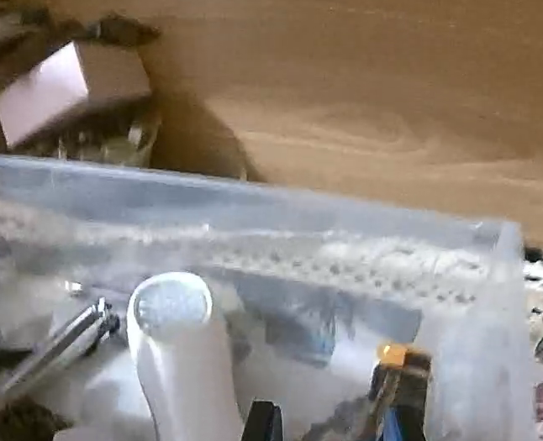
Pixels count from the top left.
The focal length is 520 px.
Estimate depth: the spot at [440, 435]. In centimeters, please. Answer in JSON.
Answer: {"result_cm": 18}
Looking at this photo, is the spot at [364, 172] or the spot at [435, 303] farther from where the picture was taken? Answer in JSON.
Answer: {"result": "spot at [364, 172]"}
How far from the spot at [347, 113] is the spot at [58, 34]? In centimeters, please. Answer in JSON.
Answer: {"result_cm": 18}
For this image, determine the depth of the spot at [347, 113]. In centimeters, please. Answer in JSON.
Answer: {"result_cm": 30}
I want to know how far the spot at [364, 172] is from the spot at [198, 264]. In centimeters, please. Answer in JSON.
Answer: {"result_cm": 12}
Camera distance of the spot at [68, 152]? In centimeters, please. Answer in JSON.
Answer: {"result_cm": 28}
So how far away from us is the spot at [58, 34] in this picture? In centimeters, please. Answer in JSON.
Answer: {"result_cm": 27}
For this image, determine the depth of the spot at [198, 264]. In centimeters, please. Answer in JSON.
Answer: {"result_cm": 26}
